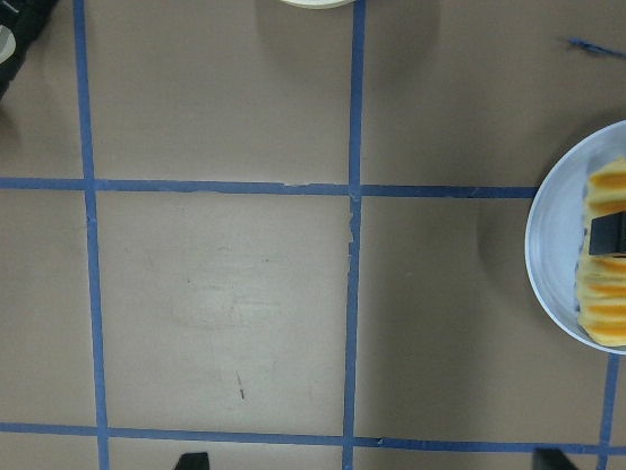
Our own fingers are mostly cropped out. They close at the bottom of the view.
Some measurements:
pre-approach TCP alignment for the plate at (550,248) - right: 7.3 in / up: 1.8 in
forward gap from the fingertips along the gripper's pointing direction to the plate at (550,248) - 12.1 in
